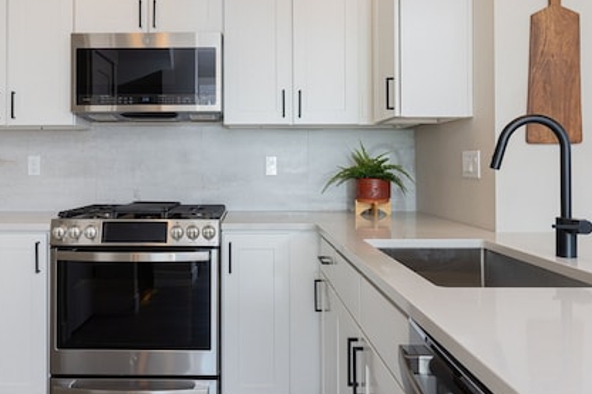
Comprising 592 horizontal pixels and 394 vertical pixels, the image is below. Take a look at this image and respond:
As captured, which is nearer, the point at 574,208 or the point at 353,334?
the point at 353,334

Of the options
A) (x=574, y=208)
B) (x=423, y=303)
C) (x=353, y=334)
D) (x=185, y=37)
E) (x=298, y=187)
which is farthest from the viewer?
(x=298, y=187)

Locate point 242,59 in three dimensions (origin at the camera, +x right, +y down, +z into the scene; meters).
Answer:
(-0.27, -0.69, 2.69)

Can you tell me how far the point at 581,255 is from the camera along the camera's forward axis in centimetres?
160

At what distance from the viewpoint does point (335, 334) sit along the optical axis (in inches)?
81.8

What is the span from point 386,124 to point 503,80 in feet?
2.53

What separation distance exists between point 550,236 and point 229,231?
4.17 feet

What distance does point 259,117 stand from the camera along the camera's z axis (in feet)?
8.94

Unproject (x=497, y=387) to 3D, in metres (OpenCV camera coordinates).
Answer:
(0.24, 0.23, 0.69)

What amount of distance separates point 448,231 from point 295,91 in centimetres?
103

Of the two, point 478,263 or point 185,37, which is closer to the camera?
point 478,263

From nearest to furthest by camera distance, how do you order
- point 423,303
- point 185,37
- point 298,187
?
point 423,303, point 185,37, point 298,187

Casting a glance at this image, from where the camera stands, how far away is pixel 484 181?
7.45 ft

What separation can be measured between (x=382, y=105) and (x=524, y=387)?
2.02 meters

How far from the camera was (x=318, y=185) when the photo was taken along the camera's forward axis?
3.10 m

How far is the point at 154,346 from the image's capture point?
8.01 feet

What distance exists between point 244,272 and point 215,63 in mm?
1005

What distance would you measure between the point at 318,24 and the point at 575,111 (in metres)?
1.22

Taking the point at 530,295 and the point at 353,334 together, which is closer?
the point at 530,295

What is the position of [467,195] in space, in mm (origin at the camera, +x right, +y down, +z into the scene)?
(734, -11, 2447)

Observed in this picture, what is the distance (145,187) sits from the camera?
9.89ft

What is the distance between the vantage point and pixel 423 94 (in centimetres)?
237

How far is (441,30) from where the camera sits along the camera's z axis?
235cm
